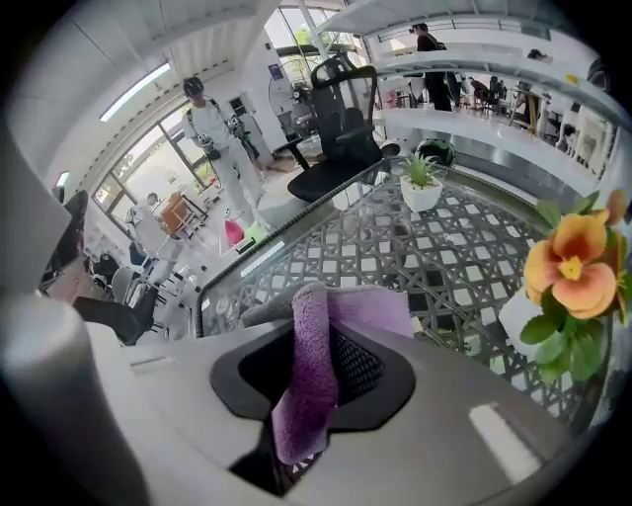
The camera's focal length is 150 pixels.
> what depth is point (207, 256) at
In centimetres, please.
Looks like 181 centimetres.
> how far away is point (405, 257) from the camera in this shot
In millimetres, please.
194 millimetres or so.
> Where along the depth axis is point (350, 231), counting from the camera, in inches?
Approximately 10 inches.
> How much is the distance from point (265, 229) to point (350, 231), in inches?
It's about 46 inches.
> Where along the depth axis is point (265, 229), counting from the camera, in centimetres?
Close to 130 centimetres.
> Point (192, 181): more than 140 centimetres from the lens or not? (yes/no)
Yes
